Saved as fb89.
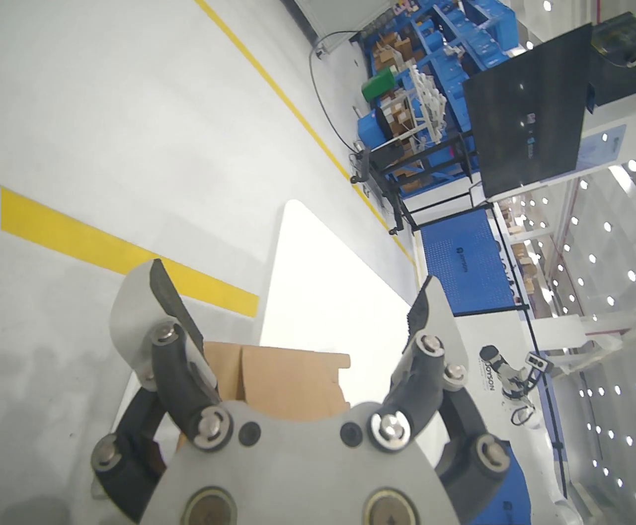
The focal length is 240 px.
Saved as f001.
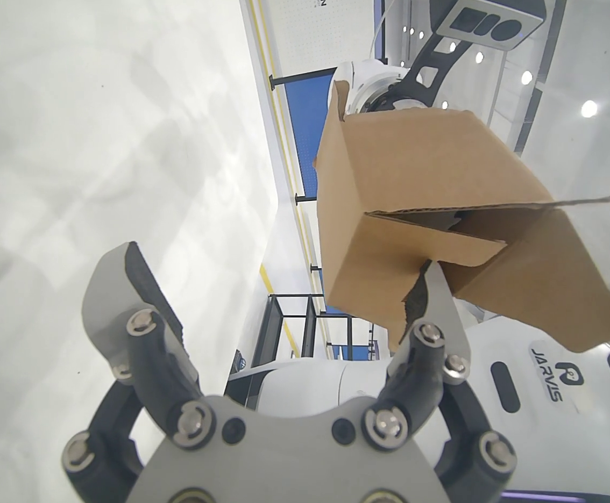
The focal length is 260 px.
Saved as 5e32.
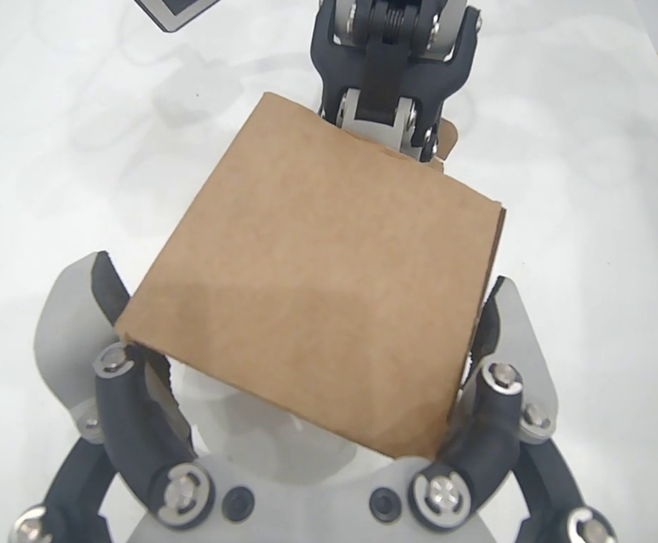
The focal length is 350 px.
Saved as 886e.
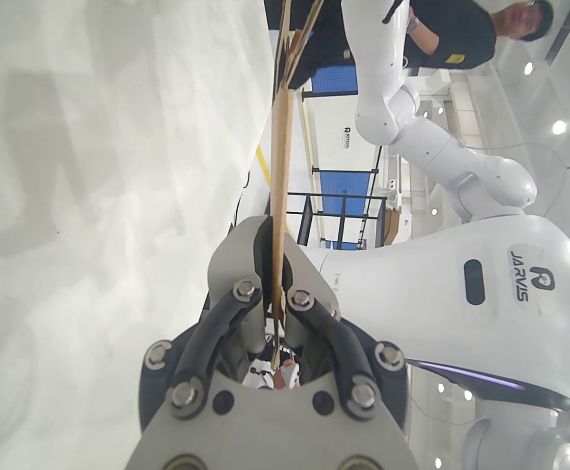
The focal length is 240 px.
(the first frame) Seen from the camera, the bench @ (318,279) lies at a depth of 32.8 cm.
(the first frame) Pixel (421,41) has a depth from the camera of 327.3 cm.
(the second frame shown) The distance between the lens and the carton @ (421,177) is 11.6 cm.
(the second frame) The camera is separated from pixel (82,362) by 16.4 cm.
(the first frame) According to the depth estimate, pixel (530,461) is 62.3 cm from the camera.
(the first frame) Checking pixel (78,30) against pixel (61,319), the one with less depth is pixel (61,319).
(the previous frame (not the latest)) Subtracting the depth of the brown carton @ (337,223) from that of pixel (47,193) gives 6.0 cm.
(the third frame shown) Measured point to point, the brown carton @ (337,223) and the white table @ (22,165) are 17.4 cm apart.
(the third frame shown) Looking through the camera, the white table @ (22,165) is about 16.1 cm away.
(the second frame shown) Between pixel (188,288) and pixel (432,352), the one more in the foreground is pixel (432,352).
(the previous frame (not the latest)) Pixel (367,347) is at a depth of 9.1 cm.
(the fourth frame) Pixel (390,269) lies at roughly 43.3 cm from the camera.
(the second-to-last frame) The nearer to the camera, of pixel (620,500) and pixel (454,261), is pixel (454,261).
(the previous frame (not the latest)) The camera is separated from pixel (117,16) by 20.2 cm.
